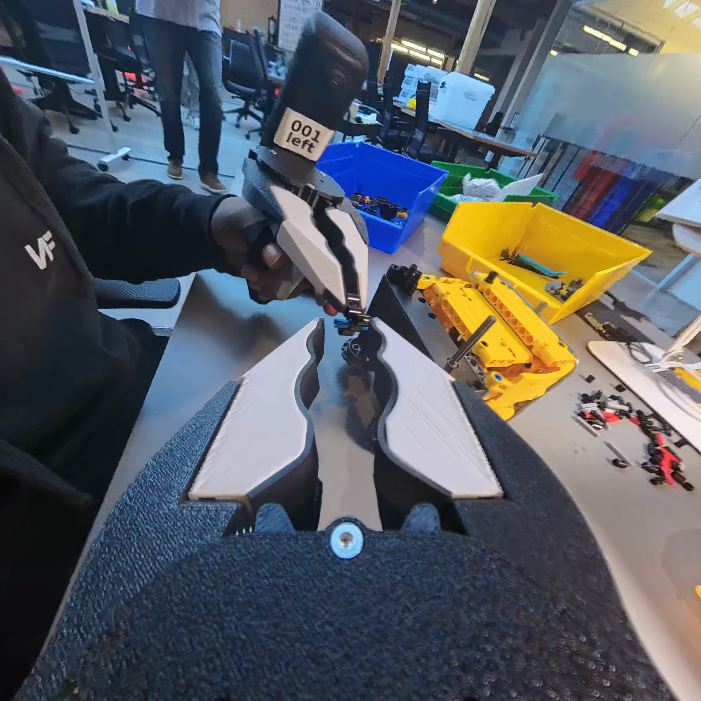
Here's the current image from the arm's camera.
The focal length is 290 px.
**Question:** The surface at x=690, y=94: more than 200 centimetres from the lens or not?
[A] Yes
[B] No
**Answer:** A

**Question:** Check which of the surface at x=535, y=416 and the surface at x=8, y=298 is farther from the camera.
[A] the surface at x=535, y=416
[B] the surface at x=8, y=298
**Answer:** A

**Question:** Between the surface at x=592, y=64 and the surface at x=38, y=506, which is nearer the lens?
[A] the surface at x=592, y=64
[B] the surface at x=38, y=506
**Answer:** B

